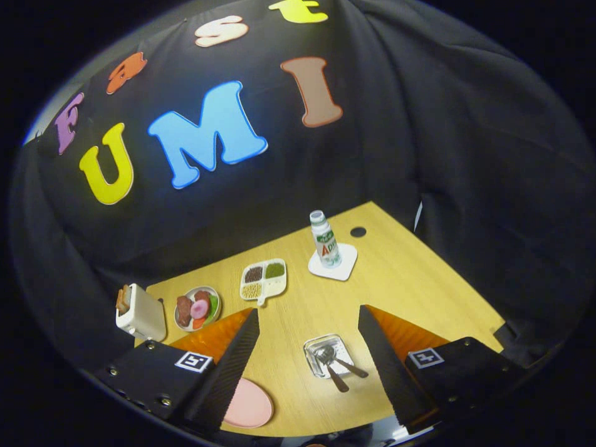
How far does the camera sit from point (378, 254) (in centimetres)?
60.7

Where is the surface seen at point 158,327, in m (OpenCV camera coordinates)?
(-0.478, 0.389, 0.481)

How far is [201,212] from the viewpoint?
2.338 ft

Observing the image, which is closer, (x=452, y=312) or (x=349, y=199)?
(x=452, y=312)

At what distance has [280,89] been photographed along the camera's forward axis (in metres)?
0.58

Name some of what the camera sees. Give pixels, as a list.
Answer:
- wire cutlery holder (328,355)
- pink plate (248,404)

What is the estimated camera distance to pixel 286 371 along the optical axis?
1.133ft

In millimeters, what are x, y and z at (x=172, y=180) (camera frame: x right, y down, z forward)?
(-455, -180, 631)

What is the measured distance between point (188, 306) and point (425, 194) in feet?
3.30

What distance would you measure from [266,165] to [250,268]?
0.42 meters

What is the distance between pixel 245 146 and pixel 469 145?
735mm

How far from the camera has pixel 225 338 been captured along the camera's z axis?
3.74 inches

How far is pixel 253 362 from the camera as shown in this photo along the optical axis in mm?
383

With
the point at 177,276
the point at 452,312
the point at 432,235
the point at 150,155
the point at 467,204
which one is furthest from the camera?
the point at 177,276

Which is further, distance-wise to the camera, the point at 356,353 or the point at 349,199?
the point at 349,199

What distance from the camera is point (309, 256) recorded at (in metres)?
0.69

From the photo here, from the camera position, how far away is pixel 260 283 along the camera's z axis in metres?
0.62

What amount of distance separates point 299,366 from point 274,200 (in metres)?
0.62
